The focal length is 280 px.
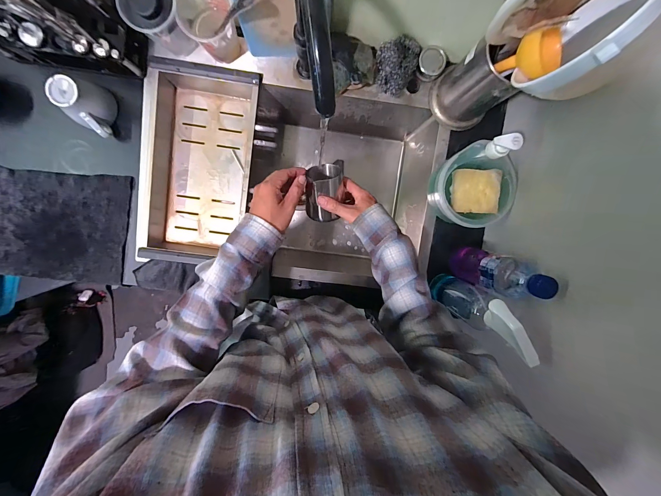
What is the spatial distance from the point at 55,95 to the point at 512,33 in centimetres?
70.5

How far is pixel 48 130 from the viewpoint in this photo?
21.14 inches

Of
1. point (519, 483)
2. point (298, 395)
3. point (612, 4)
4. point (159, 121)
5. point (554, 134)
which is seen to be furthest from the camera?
point (159, 121)

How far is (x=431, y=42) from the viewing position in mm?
491

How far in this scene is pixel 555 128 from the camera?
1.455ft

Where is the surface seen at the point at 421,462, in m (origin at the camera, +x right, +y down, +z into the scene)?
(0.070, 0.165, 0.214)

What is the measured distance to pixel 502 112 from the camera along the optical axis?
0.561 metres

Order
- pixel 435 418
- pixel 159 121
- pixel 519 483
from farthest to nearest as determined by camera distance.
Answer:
pixel 159 121
pixel 435 418
pixel 519 483

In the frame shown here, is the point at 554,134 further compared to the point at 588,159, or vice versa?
the point at 554,134

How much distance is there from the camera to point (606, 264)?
1.119 feet

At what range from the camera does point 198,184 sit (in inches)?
23.70

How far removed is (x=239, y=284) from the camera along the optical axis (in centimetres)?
41.4

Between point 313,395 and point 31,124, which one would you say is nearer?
point 313,395

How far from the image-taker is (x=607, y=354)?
0.337 meters

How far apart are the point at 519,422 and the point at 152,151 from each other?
2.269ft

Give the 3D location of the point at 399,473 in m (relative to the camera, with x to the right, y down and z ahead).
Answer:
(0.050, 0.162, 0.200)

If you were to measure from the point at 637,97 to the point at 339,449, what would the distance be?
0.510 meters

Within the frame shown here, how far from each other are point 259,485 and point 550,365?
0.427m

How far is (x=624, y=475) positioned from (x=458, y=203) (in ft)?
1.318

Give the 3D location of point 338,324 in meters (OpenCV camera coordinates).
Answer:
(0.013, 0.122, 0.443)

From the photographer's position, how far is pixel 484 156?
1.597ft

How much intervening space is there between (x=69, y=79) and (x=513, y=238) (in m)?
0.799

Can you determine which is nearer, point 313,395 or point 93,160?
point 313,395
